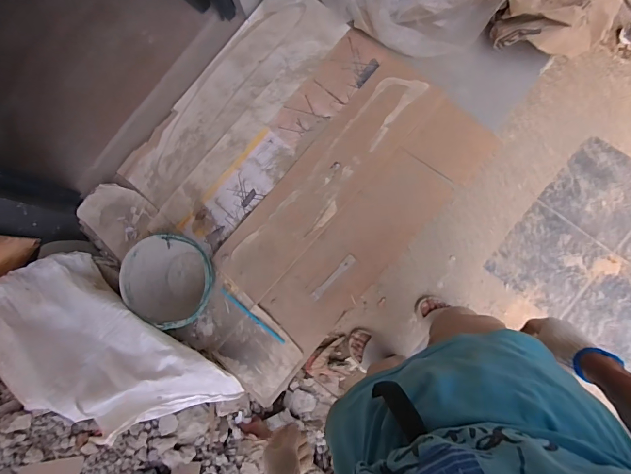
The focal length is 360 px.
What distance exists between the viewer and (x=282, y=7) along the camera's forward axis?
1174 millimetres

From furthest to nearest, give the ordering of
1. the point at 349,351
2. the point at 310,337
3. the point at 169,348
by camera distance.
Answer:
the point at 349,351 > the point at 310,337 > the point at 169,348

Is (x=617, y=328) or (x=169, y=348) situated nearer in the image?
(x=169, y=348)

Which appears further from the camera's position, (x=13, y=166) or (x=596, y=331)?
(x=596, y=331)

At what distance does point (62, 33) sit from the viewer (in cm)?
130.5

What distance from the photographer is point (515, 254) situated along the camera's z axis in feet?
4.02

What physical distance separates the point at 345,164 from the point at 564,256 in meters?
0.78

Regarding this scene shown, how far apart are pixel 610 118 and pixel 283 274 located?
1194 millimetres

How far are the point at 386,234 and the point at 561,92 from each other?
79.2 cm

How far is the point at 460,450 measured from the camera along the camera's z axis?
0.932ft

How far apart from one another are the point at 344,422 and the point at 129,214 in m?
0.99

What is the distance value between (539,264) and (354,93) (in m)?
0.83

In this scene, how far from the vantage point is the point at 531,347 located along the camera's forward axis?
0.52 m

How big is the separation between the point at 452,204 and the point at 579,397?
2.967ft

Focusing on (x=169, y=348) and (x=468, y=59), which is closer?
(x=169, y=348)

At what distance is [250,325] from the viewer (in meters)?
1.10

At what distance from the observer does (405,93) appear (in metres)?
1.14

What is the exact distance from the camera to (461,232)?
124.6cm

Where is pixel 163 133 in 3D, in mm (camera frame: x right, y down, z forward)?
(-515, -348, 1182)

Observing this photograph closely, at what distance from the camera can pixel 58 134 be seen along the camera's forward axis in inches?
48.34

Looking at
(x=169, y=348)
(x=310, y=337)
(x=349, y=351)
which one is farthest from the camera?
(x=349, y=351)

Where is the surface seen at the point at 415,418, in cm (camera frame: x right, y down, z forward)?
(10.5, 19.4, 38.8)

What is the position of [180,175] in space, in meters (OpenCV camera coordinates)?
(-0.458, -0.208, 1.181)
